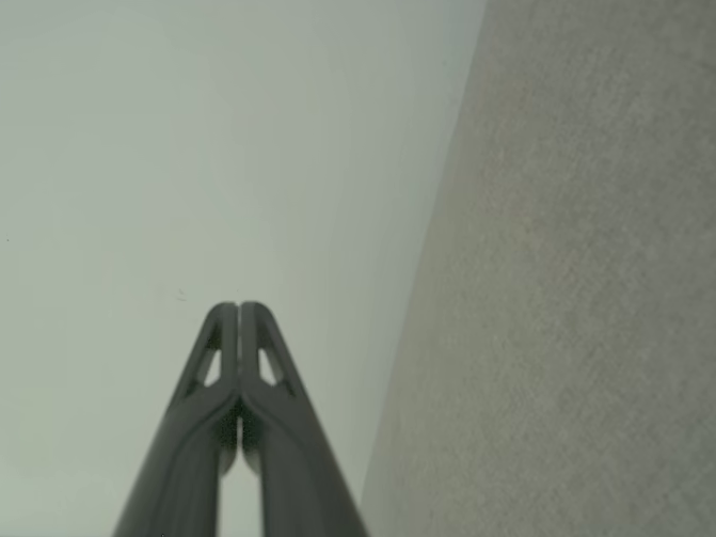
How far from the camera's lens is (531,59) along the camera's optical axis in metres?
0.258

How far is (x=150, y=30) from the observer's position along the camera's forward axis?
40.0cm

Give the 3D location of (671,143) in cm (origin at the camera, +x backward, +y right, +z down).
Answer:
(-18.3, 9.4, -3.8)

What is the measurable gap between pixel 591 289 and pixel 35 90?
0.427 metres

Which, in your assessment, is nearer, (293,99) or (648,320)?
(648,320)

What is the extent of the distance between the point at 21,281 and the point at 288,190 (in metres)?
0.275

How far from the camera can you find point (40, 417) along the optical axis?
0.529 metres

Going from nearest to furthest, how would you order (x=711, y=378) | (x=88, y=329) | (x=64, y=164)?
(x=711, y=378) < (x=64, y=164) < (x=88, y=329)

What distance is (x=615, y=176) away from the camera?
0.675 feet

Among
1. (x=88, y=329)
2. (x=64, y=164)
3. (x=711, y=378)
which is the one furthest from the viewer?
(x=88, y=329)

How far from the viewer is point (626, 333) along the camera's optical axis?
0.653 feet

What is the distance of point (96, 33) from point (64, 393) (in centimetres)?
37.5

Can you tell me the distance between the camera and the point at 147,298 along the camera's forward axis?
500mm

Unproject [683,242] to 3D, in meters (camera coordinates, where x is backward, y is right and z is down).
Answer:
(-0.179, 0.095, -0.007)

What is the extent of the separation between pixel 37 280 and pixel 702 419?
1.632 ft

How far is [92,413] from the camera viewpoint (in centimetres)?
55.7

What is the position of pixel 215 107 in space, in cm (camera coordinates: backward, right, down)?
(-43.6, -12.1, -13.9)

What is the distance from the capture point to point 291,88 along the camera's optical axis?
1.487ft

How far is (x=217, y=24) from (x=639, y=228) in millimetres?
356

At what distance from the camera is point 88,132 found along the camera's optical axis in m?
0.417

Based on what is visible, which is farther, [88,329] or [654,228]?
[88,329]

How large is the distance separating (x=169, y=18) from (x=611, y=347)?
384mm

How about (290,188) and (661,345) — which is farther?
(290,188)
